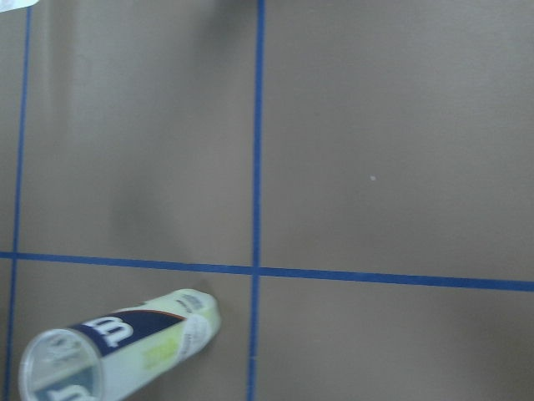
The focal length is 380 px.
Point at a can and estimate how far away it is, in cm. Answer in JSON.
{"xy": [101, 358], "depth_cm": 30.0}
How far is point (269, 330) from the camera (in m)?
0.460
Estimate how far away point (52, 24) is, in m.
0.596
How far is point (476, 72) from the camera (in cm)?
40.2
